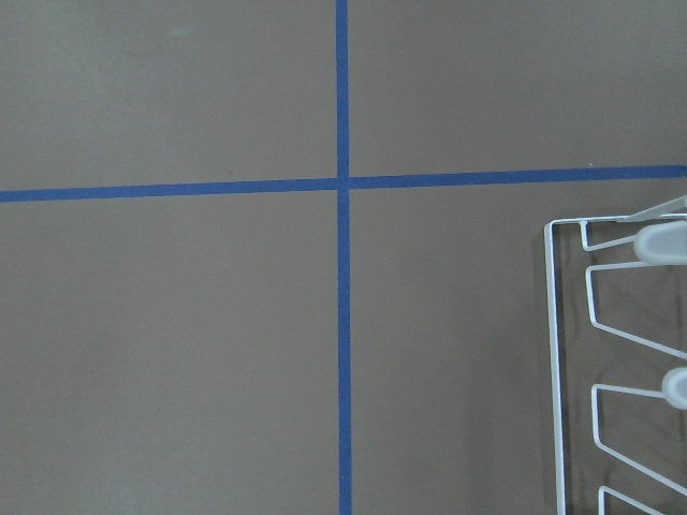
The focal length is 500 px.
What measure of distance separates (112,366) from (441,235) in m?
0.295

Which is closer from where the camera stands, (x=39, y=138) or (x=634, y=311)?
(x=634, y=311)

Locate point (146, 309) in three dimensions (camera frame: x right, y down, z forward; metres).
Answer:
(-0.165, 0.042, 0.418)

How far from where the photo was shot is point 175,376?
41.2 cm

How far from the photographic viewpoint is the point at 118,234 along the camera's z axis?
0.425 metres

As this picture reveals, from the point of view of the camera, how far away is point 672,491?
1.235 feet

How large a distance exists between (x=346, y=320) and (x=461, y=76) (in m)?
0.223

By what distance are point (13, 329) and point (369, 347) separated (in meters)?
0.305

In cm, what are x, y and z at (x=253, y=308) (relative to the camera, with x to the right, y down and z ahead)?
(-7.4, 4.0, 41.2)

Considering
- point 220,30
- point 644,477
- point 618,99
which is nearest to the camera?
point 644,477

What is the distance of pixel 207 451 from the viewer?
406 millimetres

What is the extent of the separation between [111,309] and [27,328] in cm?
7.6

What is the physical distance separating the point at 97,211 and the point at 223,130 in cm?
13.0

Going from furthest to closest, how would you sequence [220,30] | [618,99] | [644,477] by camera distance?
[220,30] → [618,99] → [644,477]

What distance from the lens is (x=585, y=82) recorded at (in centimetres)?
40.7

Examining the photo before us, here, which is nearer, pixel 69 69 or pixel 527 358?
pixel 527 358

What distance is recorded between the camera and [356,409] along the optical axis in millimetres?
400

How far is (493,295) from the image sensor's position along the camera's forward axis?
1.309 ft

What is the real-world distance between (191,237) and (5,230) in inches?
6.55

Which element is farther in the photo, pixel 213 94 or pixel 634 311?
pixel 213 94

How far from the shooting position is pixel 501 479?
1.273ft

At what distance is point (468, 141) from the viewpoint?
410mm

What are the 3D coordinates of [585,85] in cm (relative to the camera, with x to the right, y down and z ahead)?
(19.8, -14.3, 40.7)
